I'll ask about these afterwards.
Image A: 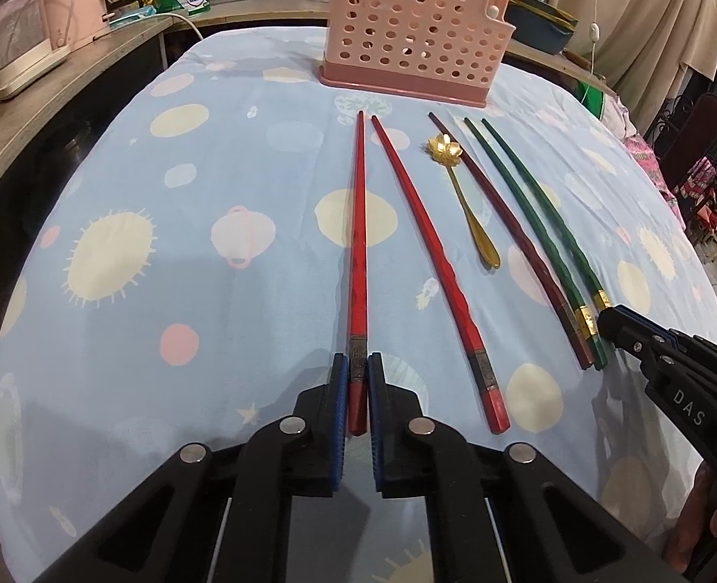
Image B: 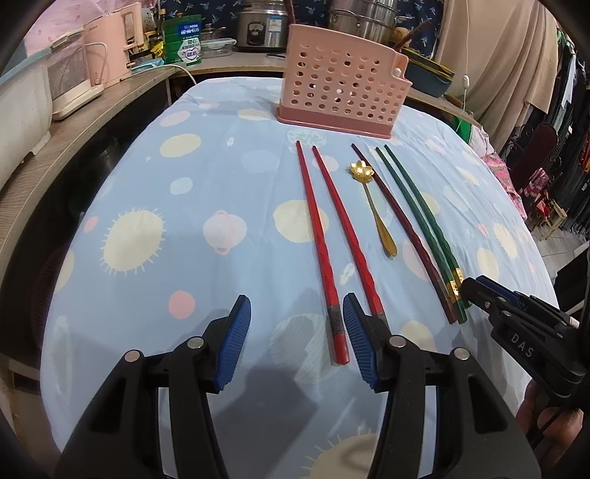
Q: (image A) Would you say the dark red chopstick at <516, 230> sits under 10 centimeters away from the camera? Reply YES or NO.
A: NO
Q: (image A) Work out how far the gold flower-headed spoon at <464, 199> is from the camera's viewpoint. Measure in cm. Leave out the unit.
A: 20.1
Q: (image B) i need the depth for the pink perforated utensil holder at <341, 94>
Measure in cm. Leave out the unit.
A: 25.5
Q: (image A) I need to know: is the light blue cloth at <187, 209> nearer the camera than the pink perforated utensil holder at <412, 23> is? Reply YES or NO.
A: YES
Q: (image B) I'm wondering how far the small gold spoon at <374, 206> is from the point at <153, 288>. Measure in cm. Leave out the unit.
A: 20.5
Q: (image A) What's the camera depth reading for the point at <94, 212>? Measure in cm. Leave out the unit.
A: 15.5
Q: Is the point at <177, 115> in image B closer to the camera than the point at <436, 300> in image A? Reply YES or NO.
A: NO
